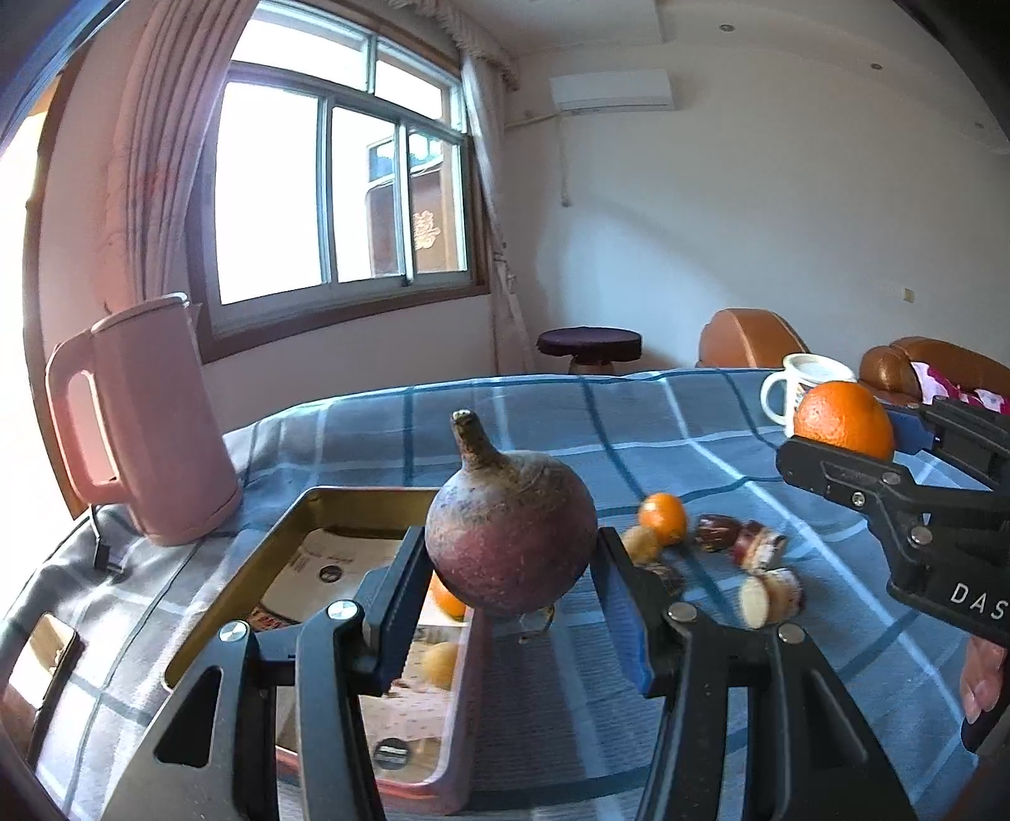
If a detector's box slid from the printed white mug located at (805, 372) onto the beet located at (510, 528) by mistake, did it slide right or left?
left
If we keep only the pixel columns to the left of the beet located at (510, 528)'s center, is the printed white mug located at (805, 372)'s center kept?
no
